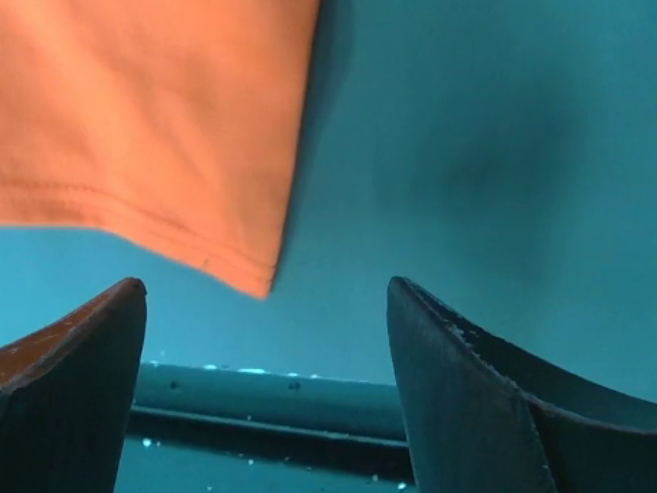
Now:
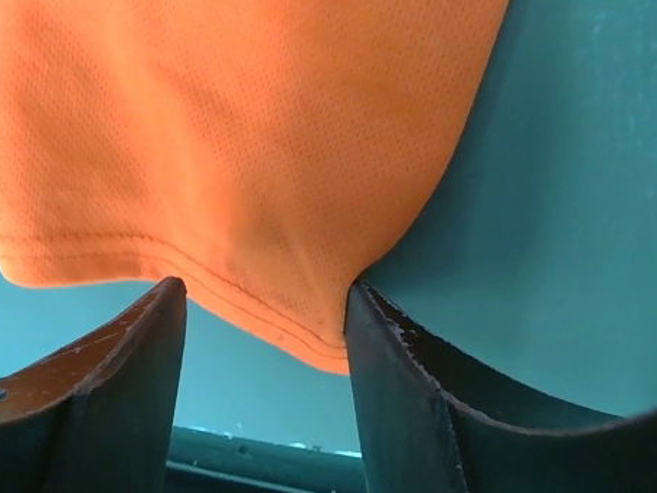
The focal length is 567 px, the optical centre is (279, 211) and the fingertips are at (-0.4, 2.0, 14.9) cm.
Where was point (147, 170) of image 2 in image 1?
[84, 129]
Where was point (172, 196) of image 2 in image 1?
[106, 150]
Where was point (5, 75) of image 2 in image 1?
out of view
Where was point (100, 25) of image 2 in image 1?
[35, 7]
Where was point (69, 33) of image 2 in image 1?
[12, 14]
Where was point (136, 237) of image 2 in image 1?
[79, 188]
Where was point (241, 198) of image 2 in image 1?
[162, 147]
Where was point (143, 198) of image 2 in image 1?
[82, 153]
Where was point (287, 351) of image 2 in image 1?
[212, 273]
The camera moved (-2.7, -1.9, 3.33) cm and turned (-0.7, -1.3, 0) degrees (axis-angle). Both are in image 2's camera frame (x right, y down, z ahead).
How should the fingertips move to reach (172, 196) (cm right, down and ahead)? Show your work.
In image 1: (106, 150)
Lens distortion: small
Corrected for the turn = (106, 150) rotated by (0.7, 1.3, 0) degrees = (120, 143)
Parallax in y = 143 - 196 = -53 px
Pixels from centre = 143 - 211 = -68 px
Depth = (focal length · move down - pixels from centre · move ahead) / parallax = (567 · (-1.9) - (-68) · 3.33) / (-53) = (-1077.3 - (-226.44)) / (-53) = -850.86 / (-53) = 16.1 cm
Right of the camera = (x - centre x) · depth / focal length = (172 - 279) · 16.1 / 567 = -3.0 cm
Down from the camera = (y - centre y) · depth / focal length = (196 - 211) · 16.1 / 567 = -0.4 cm
From the fingertips = (right, down, depth) - fingertips = (-3.0, -0.4, 16.1) - (-0.4, 2.0, 14.9) = (-2.6, -2.4, 1.2) cm
Between the fingers? no
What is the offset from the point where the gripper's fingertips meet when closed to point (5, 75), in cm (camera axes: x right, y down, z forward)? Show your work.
In image 1: out of view, so can't triangulate
Depth ≈ 14.6 cm
Right of the camera = (x - centre x) · depth / focal length = (5 - 279) · 14.6 / 567 = -7.1 cm
Down from the camera = (y - centre y) · depth / focal length = (75 - 211) · 14.6 / 567 = -3.5 cm
From the fingertips = (right, down, depth) - fingertips = (-7.1, -3.5, 14.6) - (-0.4, 2.0, 14.9) = (-6.7, -5.5, -0.3) cm
Between the fingers? no
